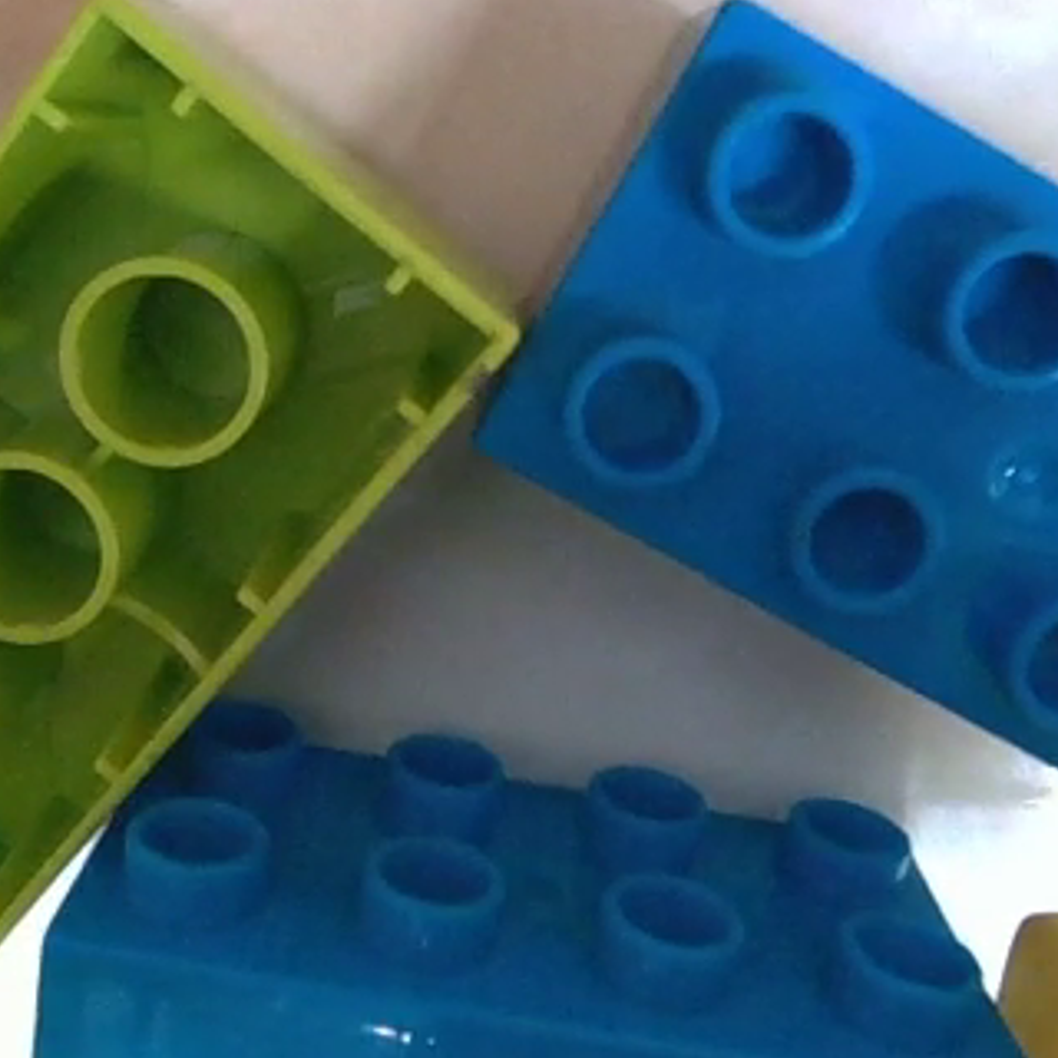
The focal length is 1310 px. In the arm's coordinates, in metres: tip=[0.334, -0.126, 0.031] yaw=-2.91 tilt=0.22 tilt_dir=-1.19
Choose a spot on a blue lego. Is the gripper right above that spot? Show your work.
Blue lego: at (414, 996)
Where the gripper would land: (428, 968)
Offset right in the image ≈ -0.001 m
Offset up in the image ≈ 0.005 m, ignoring height (the point only appears below the landing spot because of the viewpoint)
Image right, in the arm's axes = (cos(yaw), sin(yaw)) = (cos(-2.91), sin(-2.91)) = (-0.973, -0.230)
Image up, in the arm's axes = (-sin(yaw), cos(yaw)) = (0.230, -0.973)
Move = offset right × image right + offset up × image up = -0.001 × (-0.973, -0.230) + 0.005 × (0.230, -0.973) = (0.002, -0.005) m
Target = tip + move = (0.334, -0.126) + (0.002, -0.005) = (0.336, -0.131) m
Length of the move = √(0.002² + (-0.005)²) = 0.005 m
Lined up (within 0.02 m)? 0.005 < 0.02, so yes
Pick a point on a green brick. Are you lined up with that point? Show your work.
Green brick: at (170, 348)
Where the gripper would land: (428, 968)
Offset right in the image ≈ -0.020 m
Offset up in the image ≈ 0.043 m
Image right, in the arm's axes = (cos(yaw), sin(yaw)) = (cos(-2.91), sin(-2.91)) = (-0.973, -0.230)
Image up, in the arm's axes = (-sin(yaw), cos(yaw)) = (0.230, -0.973)
Move = offset right × image right + offset up × image up = -0.020 × (-0.973, -0.230) + 0.043 × (0.230, -0.973) = (0.029, -0.037) m
Target = tip + move = (0.334, -0.126) + (0.029, -0.037) = (0.363, -0.163) m
Length of the move = √(0.029² + (-0.037)²) = 0.047 m
Lined up (within 0.02 m)? 0.047 ≥ 0.02, so no
